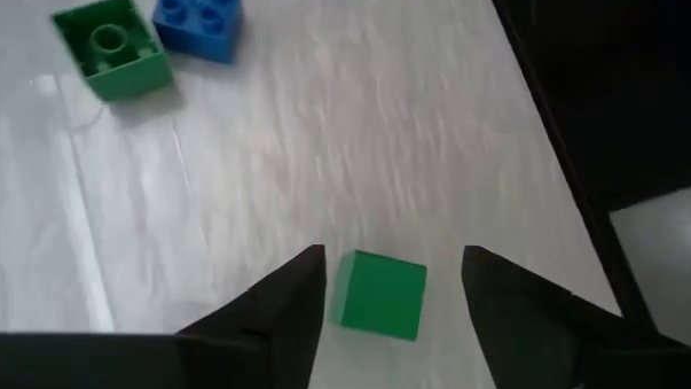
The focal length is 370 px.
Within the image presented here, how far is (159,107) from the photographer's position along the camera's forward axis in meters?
0.174

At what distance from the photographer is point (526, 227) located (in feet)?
0.677

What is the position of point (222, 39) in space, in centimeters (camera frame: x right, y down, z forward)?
(-5.5, -6.9, 16.7)

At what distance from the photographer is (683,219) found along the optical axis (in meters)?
0.226

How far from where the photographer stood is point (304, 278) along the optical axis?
3.19 inches

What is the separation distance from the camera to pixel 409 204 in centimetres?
19.3

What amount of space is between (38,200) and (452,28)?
0.227 m

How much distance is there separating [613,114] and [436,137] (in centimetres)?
12.5

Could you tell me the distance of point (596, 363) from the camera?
52 mm

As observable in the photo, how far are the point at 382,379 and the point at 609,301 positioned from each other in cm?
13.9

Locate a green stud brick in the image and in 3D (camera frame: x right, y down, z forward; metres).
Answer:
[111, 46], at (-0.100, -0.064, 0.160)

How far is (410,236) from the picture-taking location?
0.191 meters

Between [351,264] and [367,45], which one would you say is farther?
[367,45]

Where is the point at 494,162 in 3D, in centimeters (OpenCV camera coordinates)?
(8.4, -1.8, 20.8)

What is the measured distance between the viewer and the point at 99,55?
15.5 cm

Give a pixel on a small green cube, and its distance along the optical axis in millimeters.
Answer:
(378, 293), 137 millimeters

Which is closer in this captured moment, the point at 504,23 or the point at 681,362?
the point at 681,362

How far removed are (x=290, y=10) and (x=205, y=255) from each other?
0.134 meters
